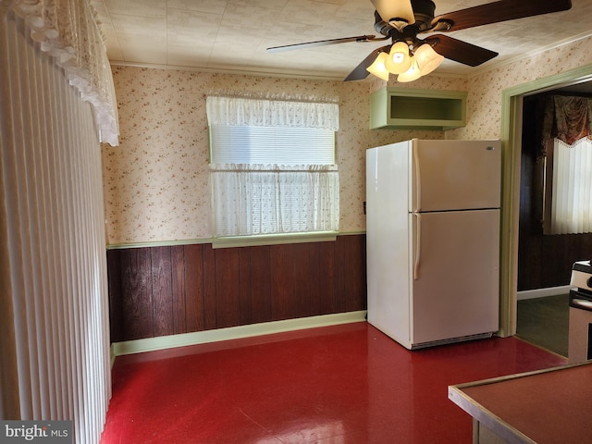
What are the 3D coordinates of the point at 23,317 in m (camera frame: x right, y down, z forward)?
(-0.78, 0.27, 1.11)

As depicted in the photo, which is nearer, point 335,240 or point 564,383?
point 564,383

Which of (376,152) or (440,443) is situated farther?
(376,152)

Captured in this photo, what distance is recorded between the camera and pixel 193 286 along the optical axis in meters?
3.33

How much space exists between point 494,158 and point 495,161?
0.03 metres

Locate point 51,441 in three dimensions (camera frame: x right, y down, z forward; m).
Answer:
(-0.77, 0.70, 1.22)

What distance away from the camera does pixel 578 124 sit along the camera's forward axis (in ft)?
14.1

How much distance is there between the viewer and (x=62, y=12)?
48.1 inches

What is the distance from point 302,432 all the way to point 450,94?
10.1 ft

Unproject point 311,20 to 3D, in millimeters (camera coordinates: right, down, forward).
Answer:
(90, -1191, 2283)

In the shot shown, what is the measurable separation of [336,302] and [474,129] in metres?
2.08

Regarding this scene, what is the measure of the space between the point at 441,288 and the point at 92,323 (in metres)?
2.50

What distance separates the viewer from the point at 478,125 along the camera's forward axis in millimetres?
3531

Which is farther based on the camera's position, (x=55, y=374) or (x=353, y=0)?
(x=353, y=0)

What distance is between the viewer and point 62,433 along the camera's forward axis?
51.1 inches

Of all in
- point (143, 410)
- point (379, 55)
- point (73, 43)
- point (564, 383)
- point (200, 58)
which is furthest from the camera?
point (200, 58)

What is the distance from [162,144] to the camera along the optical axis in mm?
3172

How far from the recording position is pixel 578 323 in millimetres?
2387

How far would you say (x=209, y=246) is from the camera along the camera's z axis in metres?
3.35

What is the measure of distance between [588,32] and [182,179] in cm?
308

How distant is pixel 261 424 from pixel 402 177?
80.8 inches

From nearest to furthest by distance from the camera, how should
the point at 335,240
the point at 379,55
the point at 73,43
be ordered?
the point at 73,43, the point at 379,55, the point at 335,240

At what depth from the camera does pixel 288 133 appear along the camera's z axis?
3.48 metres
